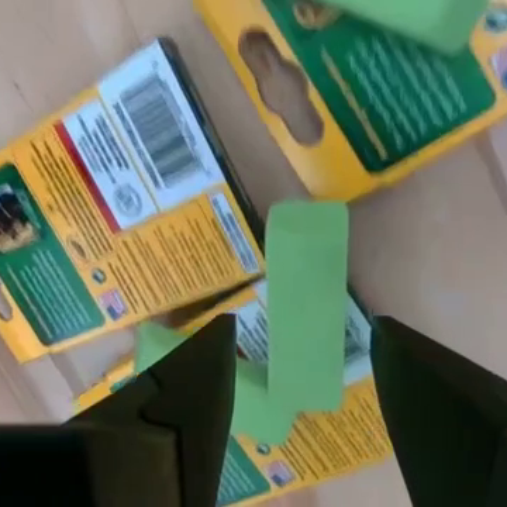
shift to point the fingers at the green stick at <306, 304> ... Right 1 millimeter; up 2 millimeters
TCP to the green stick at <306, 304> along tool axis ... 12 millimeters
